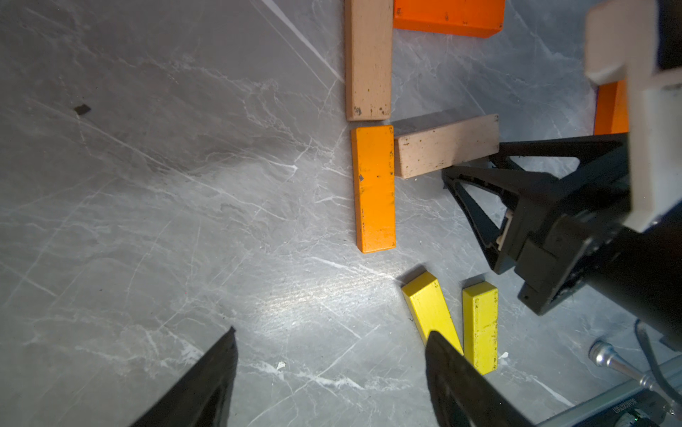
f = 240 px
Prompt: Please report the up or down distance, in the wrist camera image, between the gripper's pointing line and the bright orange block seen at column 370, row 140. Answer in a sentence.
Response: Moving 0.054m up aligns it.

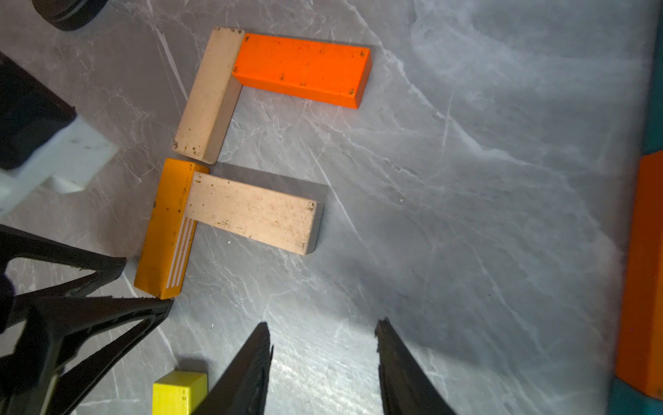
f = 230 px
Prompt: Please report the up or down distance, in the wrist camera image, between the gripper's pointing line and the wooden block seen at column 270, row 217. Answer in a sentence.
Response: Moving 0.020m up aligns it.

